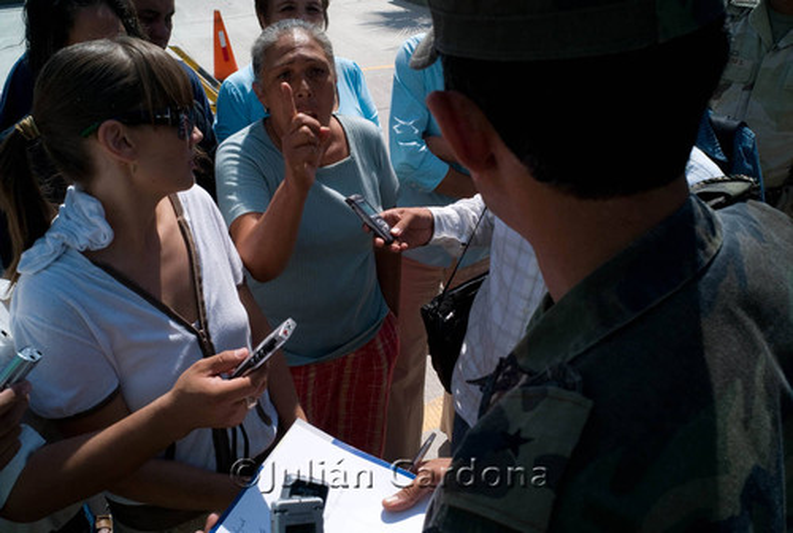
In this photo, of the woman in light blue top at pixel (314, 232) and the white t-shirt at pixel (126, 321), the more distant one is the woman in light blue top.
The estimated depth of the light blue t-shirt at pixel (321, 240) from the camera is 2.3 metres.
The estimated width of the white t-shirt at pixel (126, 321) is 0.5 metres.
